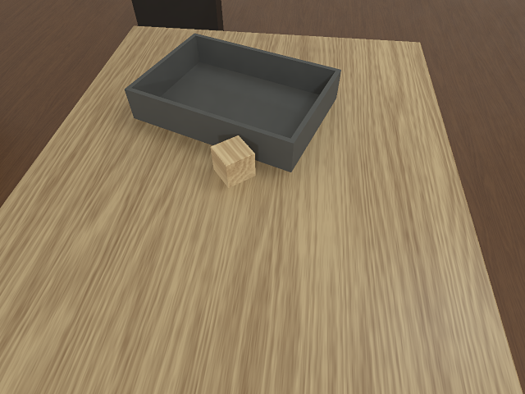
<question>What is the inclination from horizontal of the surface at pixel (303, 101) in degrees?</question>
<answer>about 0 deg</answer>
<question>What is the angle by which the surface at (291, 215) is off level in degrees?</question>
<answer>about 0 deg</answer>
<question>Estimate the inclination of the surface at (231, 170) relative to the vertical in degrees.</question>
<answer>about 0 deg</answer>
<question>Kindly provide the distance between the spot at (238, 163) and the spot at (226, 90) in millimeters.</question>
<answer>about 186 mm</answer>
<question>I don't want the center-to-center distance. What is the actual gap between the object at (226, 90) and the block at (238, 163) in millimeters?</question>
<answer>about 5 mm</answer>
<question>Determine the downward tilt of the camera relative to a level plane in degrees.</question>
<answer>about 50 deg</answer>
